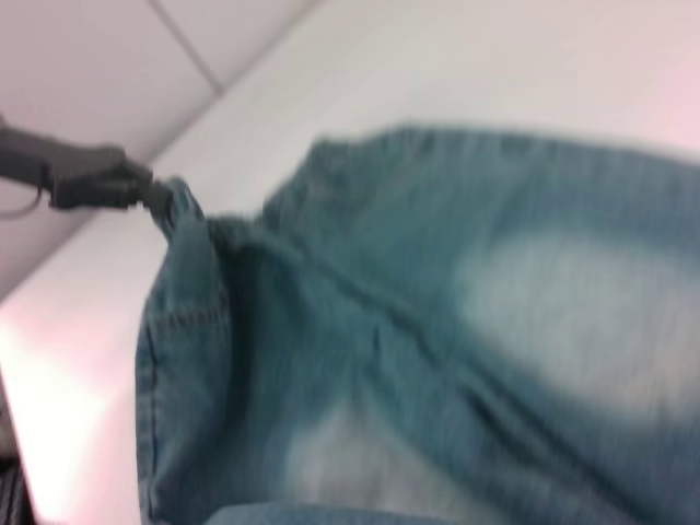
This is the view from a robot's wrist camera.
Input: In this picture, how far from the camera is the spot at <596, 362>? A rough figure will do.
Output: 33 cm, roughly.
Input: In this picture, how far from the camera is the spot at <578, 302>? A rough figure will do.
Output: 36 cm, roughly.
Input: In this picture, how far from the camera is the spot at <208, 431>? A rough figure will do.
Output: 43 cm, roughly.
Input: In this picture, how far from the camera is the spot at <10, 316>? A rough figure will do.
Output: 77 cm, roughly.
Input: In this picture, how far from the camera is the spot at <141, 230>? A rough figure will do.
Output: 73 cm, roughly.
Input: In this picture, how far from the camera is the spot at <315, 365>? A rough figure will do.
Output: 43 cm, roughly.
